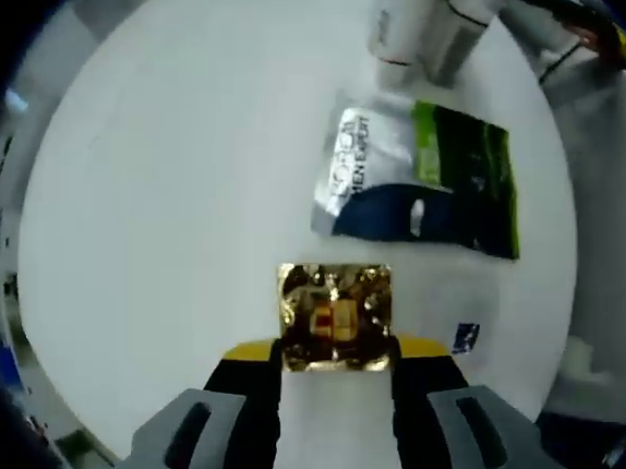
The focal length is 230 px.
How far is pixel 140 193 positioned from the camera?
0.527 feet

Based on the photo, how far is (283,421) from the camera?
0.126m

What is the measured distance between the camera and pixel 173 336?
0.141m

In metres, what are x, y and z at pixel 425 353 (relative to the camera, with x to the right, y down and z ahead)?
(0.046, 0.050, 0.079)

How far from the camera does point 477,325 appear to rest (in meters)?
0.123

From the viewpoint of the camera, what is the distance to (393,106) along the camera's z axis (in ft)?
0.494

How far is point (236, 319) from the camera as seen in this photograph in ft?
0.455

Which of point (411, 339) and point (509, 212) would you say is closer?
point (411, 339)

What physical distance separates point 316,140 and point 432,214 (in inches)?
3.63

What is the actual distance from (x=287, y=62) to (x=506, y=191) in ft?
0.711

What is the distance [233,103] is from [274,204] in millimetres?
102

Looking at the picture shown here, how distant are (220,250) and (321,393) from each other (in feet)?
0.383

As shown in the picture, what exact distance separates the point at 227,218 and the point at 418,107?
0.164 metres

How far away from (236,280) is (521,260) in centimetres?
21.5

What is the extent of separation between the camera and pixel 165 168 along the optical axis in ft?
0.528

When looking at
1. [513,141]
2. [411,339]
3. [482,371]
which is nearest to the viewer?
[411,339]

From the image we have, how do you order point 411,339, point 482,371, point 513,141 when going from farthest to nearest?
1. point 513,141
2. point 482,371
3. point 411,339

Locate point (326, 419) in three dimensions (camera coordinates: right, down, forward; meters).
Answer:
(0.007, 0.129, 0.124)

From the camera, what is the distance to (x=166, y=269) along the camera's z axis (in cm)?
14.8

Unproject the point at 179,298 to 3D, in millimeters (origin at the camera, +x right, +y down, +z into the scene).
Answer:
(-98, 46, 144)

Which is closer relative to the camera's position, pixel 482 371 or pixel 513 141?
pixel 482 371

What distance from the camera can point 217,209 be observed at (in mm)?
151

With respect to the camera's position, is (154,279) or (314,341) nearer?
(314,341)
